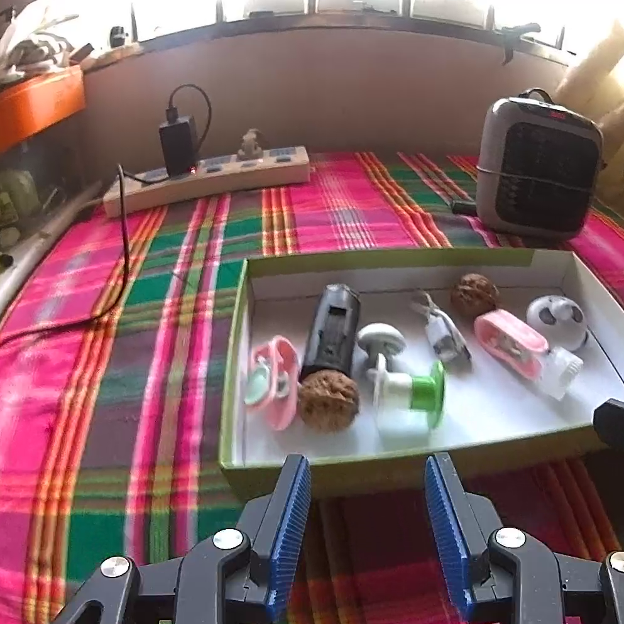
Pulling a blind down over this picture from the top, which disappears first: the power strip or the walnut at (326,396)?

The power strip

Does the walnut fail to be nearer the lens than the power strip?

No

